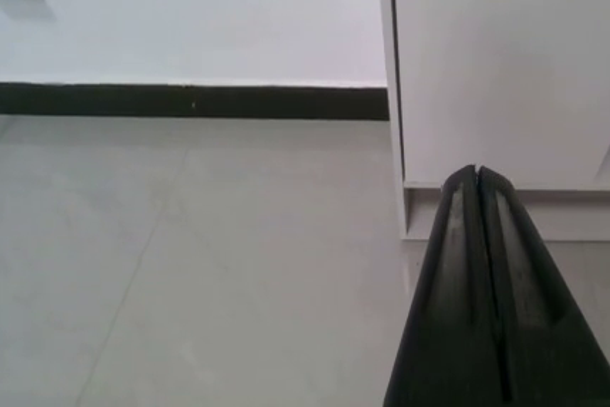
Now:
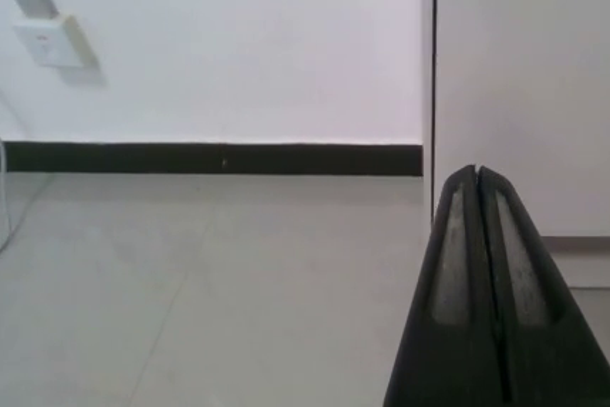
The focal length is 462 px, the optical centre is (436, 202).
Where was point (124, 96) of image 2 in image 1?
[76, 32]
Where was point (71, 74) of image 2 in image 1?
[13, 7]
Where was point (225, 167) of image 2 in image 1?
[194, 110]
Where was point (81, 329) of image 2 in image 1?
[49, 280]
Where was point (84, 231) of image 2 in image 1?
[48, 178]
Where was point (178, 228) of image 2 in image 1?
[147, 175]
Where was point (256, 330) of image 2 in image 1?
[228, 282]
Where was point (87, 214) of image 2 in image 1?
[51, 160]
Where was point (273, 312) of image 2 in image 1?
[246, 263]
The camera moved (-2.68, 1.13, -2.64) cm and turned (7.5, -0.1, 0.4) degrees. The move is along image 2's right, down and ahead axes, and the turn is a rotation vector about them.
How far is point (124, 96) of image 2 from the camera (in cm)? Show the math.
Same point in image 1: (76, 32)
Lens distortion: small
With the camera's turn undone = (76, 32) rotated by (-7.5, 0.1, -0.4) degrees = (90, 100)
Disparity in x = 90 - 124 = -34 px
Pixels from centre = 90 - 436 = -346 px
Depth = (focal length * move right - pixels from centre * move ahead) / disparity = (462 * (-2.68) - (-346) * (-2.64)) / (-34) = (-1238.16 - 913.44) / (-34) = -2151.6 / (-34) = 63.3 cm
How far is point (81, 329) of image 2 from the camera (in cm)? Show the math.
Same point in image 1: (49, 280)
Lens distortion: small
With the camera's turn undone = (49, 280) rotated by (-7.5, 0.1, -0.4) degrees = (39, 347)
Disparity in x = 39 - 81 = -42 px
Pixels from centre = 39 - 436 = -397 px
Depth = (focal length * move right - pixels from centre * move ahead) / disparity = (462 * (-2.68) - (-397) * (-2.64)) / (-42) = (-1238.16 - 1048.08) / (-42) = -2286.24 / (-42) = 54.4 cm
